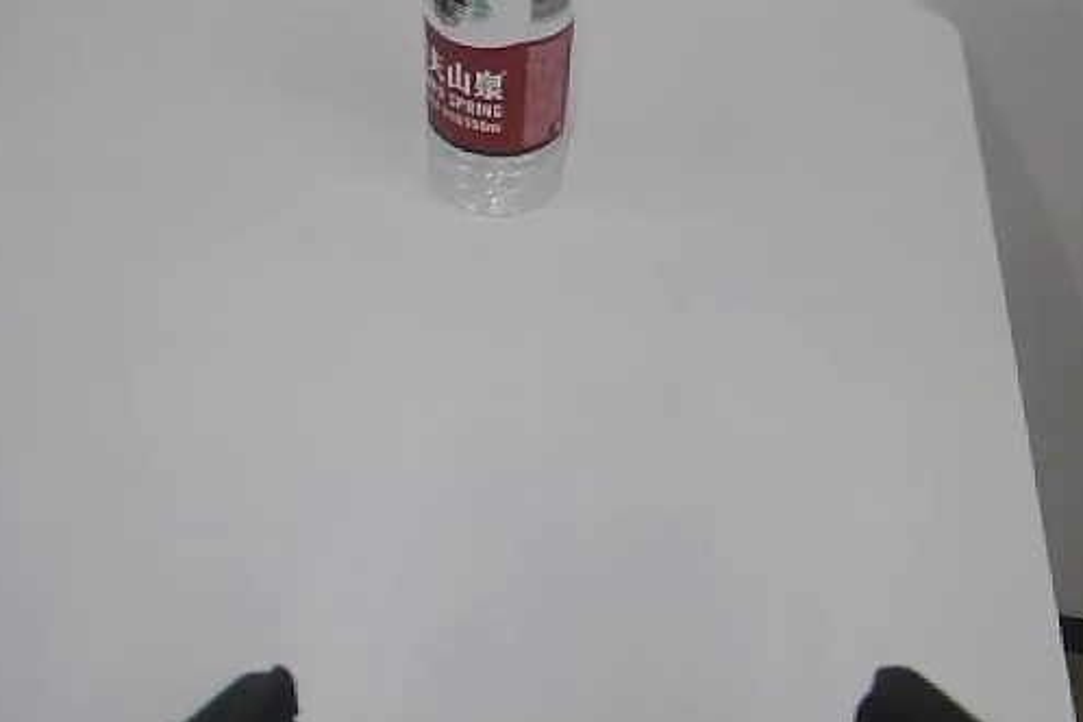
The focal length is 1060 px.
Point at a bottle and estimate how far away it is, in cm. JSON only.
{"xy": [496, 53], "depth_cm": 42.3}
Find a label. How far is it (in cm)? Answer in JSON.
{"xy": [496, 98], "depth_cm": 44.1}
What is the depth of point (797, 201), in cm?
51.7
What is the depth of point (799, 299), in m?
0.475
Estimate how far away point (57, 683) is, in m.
0.334
